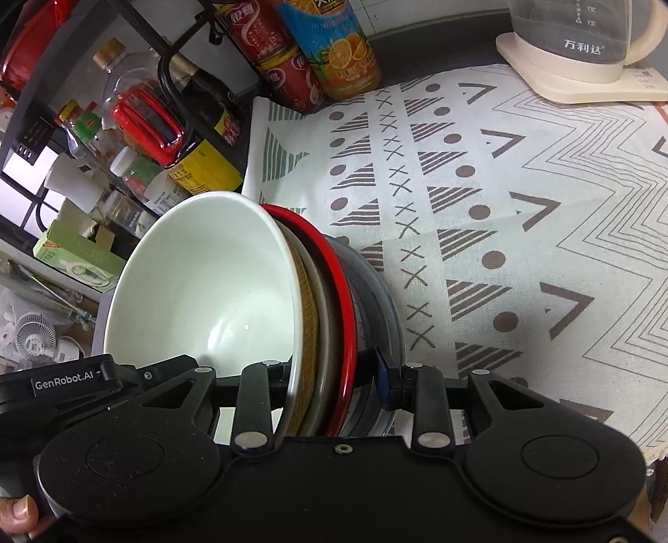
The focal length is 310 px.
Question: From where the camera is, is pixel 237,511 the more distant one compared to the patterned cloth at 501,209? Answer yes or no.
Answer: No.

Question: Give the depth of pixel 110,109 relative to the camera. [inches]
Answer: Approx. 8.0 in.

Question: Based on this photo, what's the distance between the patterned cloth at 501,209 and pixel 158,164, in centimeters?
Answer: Approx. 38.9 cm.

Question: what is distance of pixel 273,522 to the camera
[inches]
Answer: Approx. 1.4 in.

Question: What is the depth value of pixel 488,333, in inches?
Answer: Approx. 7.4 in.

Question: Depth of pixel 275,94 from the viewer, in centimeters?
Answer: Approx. 34.9 cm.

